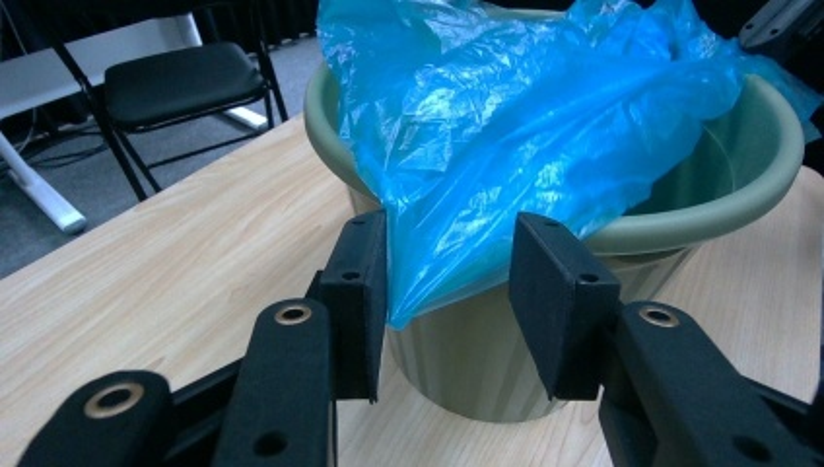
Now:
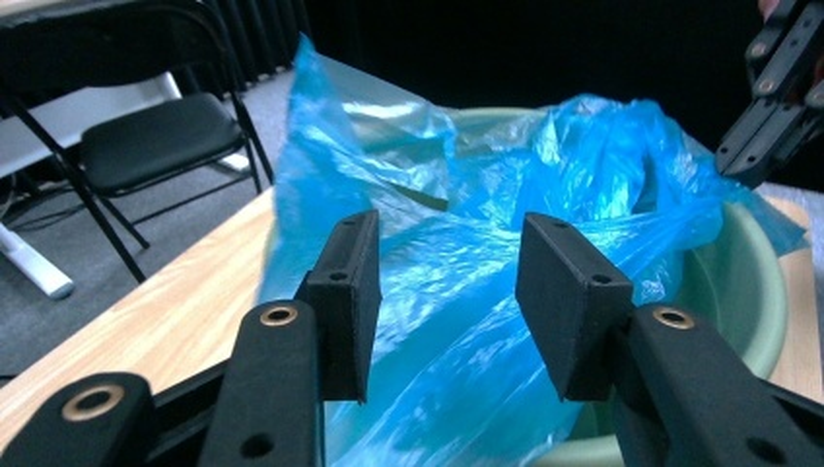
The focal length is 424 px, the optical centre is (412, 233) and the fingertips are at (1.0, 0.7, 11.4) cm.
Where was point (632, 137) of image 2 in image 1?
[660, 25]
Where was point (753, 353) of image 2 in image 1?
[755, 185]
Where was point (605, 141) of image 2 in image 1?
[632, 30]
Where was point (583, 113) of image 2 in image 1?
[607, 12]
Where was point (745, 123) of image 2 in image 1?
[772, 3]
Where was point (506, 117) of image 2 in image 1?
[537, 17]
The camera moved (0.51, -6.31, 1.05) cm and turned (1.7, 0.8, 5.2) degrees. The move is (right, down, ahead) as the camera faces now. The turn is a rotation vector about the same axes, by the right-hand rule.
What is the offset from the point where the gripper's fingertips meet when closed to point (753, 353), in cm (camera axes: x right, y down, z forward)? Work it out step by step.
In image 1: (755, 185)
Lens distortion: small
Without the rotation = (755, 185) rotated by (-1.7, -0.8, -5.2) degrees = (739, 168)
Parallax in y = 168 − 353 = -185 px
Pixels from centre = 168 − 233 = -65 px
Depth = (focal length × move down − pixels from centre × move ahead) / parallax = (424 × (-6.31) − (-65) × 1.05) / (-185) = (-2675.44 − (-68.25)) / (-185) = -2607.19 / (-185) = 14.1 cm
Right of the camera ≈ 11.5 cm
Down from the camera ≈ 4.0 cm
From the fingertips = (right, down, depth) − fingertips = (11.5, 4.0, 14.1) − (1.0, 0.7, 11.4) = (10.5, 3.3, 2.7) cm
Would closing now pinch that exact spot? no
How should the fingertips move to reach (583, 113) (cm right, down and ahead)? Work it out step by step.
In image 1: (607, 12)
Lens distortion: small
Without the rotation = (607, 12) rotated by (-1.7, -0.8, -5.2) degrees = (577, 13)
Parallax in y = 13 − 113 = -100 px
Pixels from centre = 13 − 233 = -220 px
Depth = (focal length × move down − pixels from centre × move ahead) / parallax = (424 × (-6.31) − (-220) × 1.05) / (-100) = (-2675.44 − (-231)) / (-100) = -2444.44 / (-100) = 24.4 cm
Right of the camera = (x − centre x) × depth / focal length = (583 − 412) × 24.4 / 424 = 9.8 cm
Down from the camera = (y − centre y) × depth / focal length = (113 − 233) × 24.4 / 424 = -6.9 cm
From the fingertips = (right, down, depth) − fingertips = (9.8, -6.9, 24.4) − (1.0, 0.7, 11.4) = (8.8, -7.6, 13.0) cm
Would closing now pinch that exact spot? no
